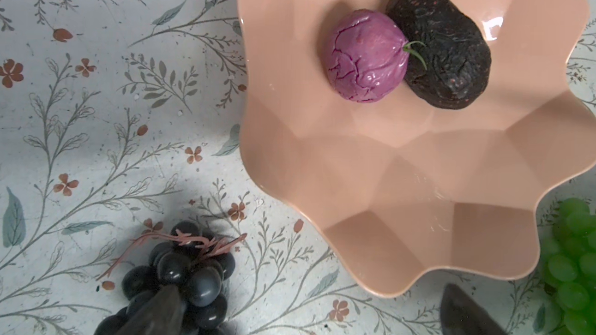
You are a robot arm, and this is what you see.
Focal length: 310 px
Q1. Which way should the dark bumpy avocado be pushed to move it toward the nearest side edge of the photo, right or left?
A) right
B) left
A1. A

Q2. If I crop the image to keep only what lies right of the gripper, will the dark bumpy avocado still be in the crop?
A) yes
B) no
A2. A

